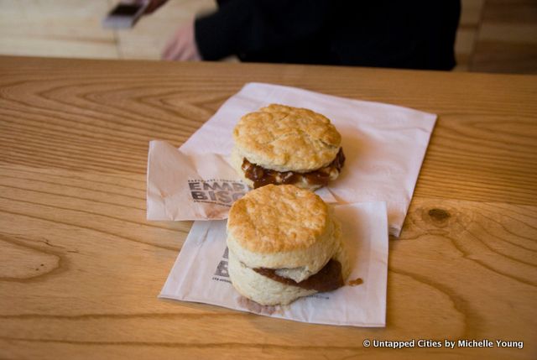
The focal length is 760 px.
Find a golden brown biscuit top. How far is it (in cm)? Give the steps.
Position in the image: (287, 138)
Opposite edges: (233, 133), (340, 144)
Size in the image = sqrt((340 - 233)**2 + (144 - 133)**2) = 108 px
Physical size ~ 8.4 cm
Depth = focal length * physical size / size in the image = 760 * 8.4 / 108 = 59.1 cm
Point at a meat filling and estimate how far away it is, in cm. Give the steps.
Position in the image: (292, 175)
Opposite edges: (246, 176), (341, 169)
Size in the image = sqrt((341 - 246)**2 + (176 - 169)**2) = 95 px
Physical size ~ 7.3 cm
Depth = focal length * physical size / size in the image = 760 * 7.3 / 95 = 58.4 cm
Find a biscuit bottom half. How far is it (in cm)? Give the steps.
Position in the image: (280, 284)
Opposite edges: (232, 282), (344, 283)
Size in the image = sqrt((344 - 232)**2 + (283 - 282)**2) = 112 px
Physical size ~ 7.5 cm
Depth = focal length * physical size / size in the image = 760 * 7.5 / 112 = 50.9 cm
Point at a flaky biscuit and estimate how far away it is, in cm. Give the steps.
Position in the image: (281, 242)
Opposite edges: (236, 289), (323, 201)
Size in the image = sqrt((323 - 236)**2 + (289 - 201)**2) = 124 px
Physical size ~ 8.1 cm
Depth = focal length * physical size / size in the image = 760 * 8.1 / 124 = 49.6 cm
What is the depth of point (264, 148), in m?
0.59
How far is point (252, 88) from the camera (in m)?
0.72
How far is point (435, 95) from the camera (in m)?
0.71
